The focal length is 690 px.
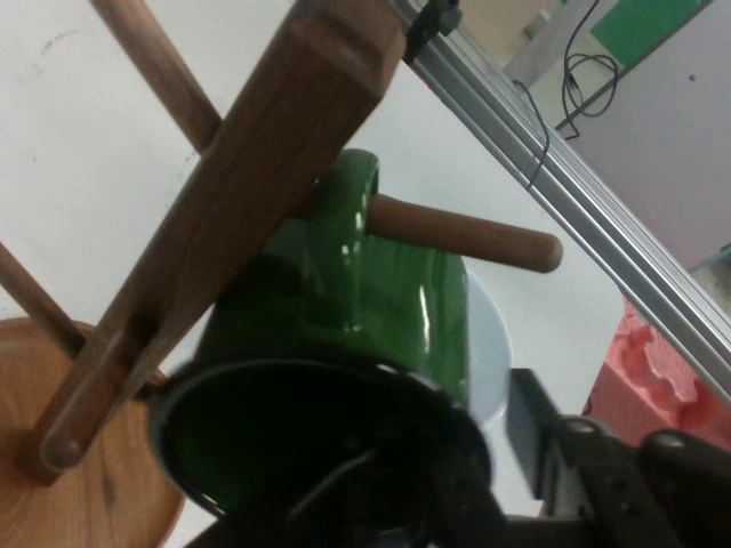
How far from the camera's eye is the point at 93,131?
18.72 inches

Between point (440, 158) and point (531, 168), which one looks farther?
point (531, 168)

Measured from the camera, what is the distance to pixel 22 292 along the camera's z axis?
23.4cm

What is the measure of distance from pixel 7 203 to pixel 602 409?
38.56 inches

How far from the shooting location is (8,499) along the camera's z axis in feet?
1.115

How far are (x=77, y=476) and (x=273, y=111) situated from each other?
0.292 metres

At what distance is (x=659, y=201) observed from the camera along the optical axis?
1.024 metres

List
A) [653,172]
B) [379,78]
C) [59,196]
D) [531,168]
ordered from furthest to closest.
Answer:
[653,172] > [531,168] > [59,196] > [379,78]

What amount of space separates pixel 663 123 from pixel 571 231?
0.227 m

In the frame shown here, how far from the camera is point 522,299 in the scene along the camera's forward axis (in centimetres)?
63.5

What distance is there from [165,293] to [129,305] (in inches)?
0.57

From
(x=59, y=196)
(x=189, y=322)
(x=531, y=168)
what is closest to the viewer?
(x=189, y=322)

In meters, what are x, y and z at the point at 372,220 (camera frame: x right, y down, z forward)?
(0.002, -0.012, 0.160)

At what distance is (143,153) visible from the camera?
0.489 metres

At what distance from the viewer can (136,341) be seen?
199 mm

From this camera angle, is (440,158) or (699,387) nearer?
(440,158)

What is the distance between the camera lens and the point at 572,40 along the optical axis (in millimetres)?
961

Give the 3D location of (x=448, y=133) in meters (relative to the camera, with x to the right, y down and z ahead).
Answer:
(0.083, -0.142, 0.701)

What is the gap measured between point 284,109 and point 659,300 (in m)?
0.874

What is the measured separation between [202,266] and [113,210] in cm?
30.5

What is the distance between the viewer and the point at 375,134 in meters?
0.637

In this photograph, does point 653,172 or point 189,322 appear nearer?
point 189,322

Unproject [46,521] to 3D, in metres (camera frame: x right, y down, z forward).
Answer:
(-0.158, 0.123, 0.344)
